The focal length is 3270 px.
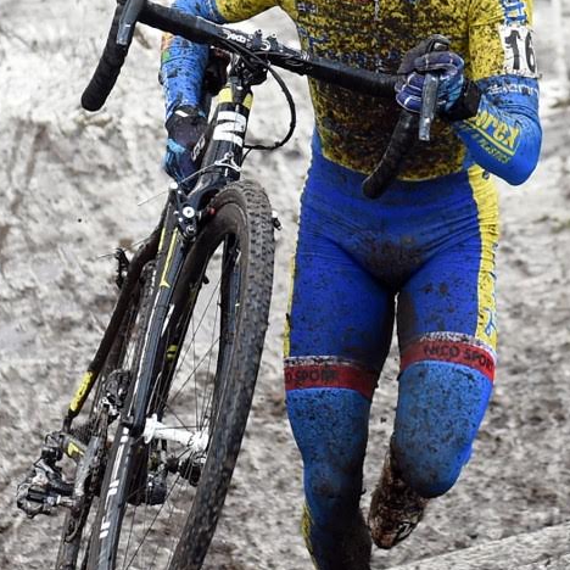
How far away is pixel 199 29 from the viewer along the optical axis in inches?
327

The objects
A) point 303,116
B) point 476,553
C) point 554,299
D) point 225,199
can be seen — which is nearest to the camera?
point 225,199

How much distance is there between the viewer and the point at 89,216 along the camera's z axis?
630 inches

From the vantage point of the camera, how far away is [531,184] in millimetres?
16775

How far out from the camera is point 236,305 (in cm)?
770

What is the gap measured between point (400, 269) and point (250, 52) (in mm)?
1000

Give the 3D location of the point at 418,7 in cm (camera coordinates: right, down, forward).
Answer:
(36, -75, 879)

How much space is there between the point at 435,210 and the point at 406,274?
20 centimetres

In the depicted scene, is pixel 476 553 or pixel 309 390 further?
pixel 476 553

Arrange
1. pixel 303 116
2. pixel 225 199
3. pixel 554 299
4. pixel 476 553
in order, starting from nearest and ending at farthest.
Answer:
pixel 225 199, pixel 476 553, pixel 554 299, pixel 303 116

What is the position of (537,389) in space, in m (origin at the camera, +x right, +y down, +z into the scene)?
(1.04, 0.43, 13.52)

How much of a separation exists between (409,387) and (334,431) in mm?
247

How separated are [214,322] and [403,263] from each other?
4603 mm

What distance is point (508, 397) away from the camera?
13412 mm

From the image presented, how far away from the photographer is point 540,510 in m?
11.9

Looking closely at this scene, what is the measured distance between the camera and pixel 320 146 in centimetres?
967

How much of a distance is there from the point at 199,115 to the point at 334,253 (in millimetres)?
603

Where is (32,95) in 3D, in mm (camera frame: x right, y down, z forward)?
(-1392, -1043, 17970)

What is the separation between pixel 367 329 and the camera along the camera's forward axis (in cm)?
904

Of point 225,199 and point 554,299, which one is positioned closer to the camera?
point 225,199

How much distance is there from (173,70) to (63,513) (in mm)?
3308

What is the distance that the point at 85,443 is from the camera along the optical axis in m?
9.60

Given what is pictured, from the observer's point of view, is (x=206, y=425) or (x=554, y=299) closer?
(x=206, y=425)
